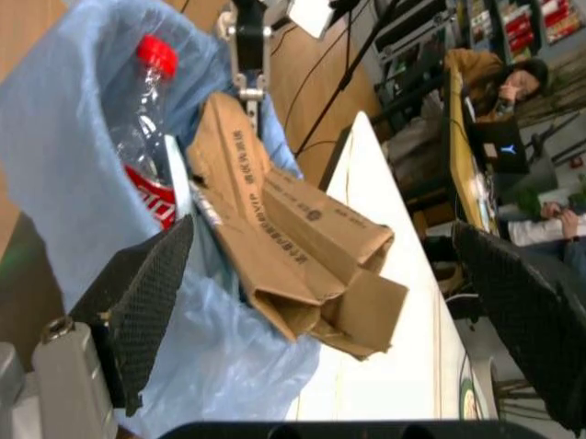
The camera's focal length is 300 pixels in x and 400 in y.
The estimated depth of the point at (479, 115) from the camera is 201.4 centimeters.
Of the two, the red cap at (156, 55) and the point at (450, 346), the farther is the point at (450, 346).
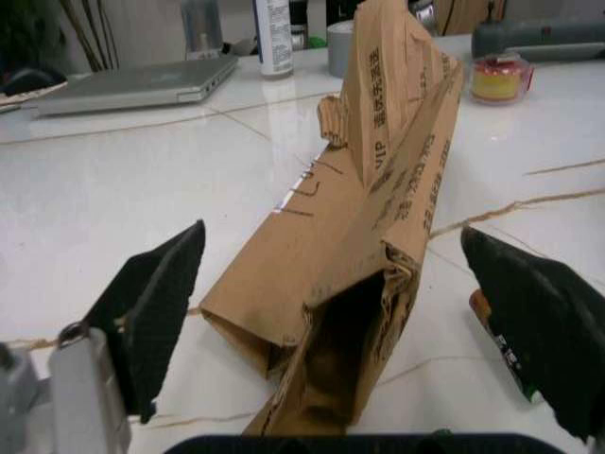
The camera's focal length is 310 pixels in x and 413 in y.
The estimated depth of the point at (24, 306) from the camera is 19.0 centimeters.
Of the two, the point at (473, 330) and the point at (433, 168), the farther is the point at (473, 330).
